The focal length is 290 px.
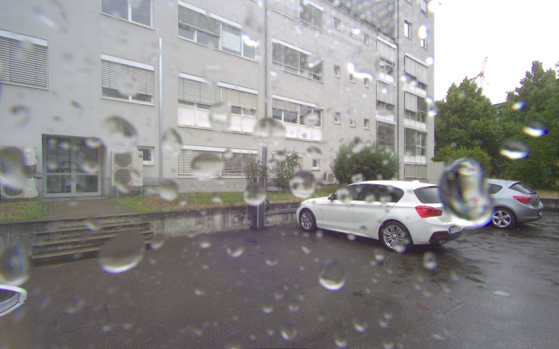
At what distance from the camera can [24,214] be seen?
20.1 feet

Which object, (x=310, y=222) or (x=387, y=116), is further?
(x=387, y=116)

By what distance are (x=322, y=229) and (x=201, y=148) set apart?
7.47m

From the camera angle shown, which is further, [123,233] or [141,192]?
[141,192]

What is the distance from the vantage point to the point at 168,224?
6.97 meters

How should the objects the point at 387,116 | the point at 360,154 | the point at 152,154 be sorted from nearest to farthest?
the point at 152,154, the point at 360,154, the point at 387,116

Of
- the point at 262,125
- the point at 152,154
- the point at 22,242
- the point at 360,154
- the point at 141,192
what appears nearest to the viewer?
the point at 22,242

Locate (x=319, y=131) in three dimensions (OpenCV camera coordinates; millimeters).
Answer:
(2577, -2985, 18497)

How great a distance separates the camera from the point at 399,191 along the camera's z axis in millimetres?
5960

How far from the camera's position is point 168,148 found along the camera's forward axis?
40.3 feet

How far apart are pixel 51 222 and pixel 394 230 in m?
6.83

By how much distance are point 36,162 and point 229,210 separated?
673 cm

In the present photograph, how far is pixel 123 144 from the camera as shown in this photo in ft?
36.9

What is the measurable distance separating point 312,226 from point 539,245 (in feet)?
17.2

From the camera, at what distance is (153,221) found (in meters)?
6.76

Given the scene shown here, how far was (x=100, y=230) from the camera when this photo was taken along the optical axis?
230 inches

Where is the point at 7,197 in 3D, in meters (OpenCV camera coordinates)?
(-8.41, 0.54, 8.83)

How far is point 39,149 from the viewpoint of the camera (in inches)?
380

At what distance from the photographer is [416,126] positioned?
26584 millimetres

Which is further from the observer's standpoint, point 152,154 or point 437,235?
point 152,154

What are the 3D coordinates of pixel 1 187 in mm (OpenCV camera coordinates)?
(-8805, 226, 9053)

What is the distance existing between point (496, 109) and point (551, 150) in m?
20.3

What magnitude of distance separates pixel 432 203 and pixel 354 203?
1.70 m
